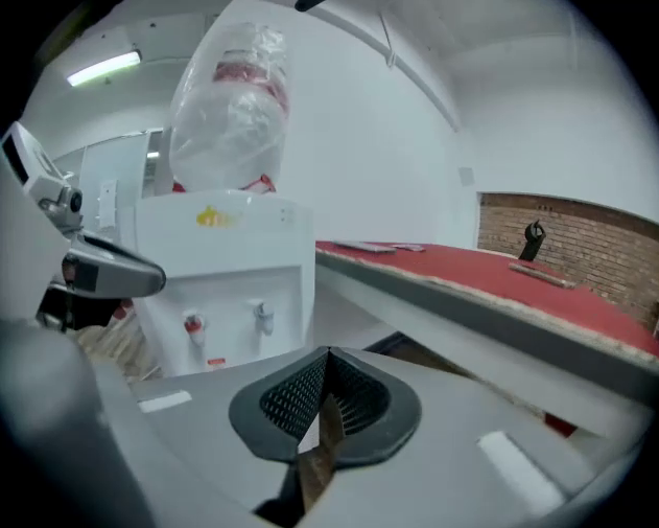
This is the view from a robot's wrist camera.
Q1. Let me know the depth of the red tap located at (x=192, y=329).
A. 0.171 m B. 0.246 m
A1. A

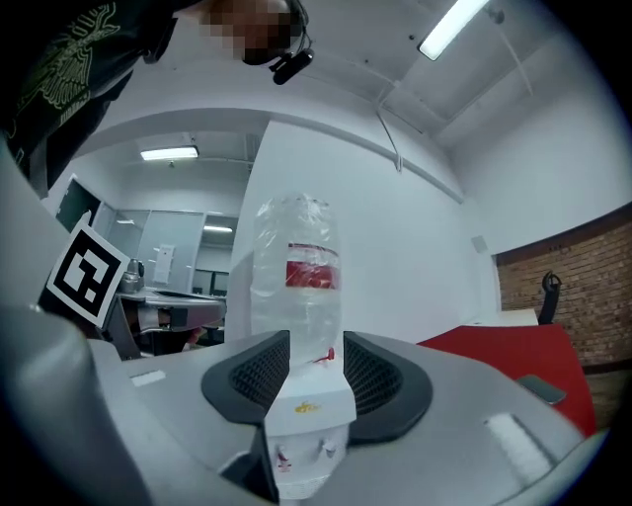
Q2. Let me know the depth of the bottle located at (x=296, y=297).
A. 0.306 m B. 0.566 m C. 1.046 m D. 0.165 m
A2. A

